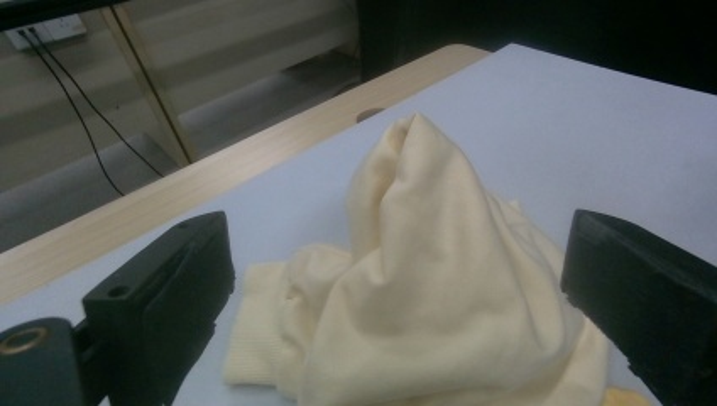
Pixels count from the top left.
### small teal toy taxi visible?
No

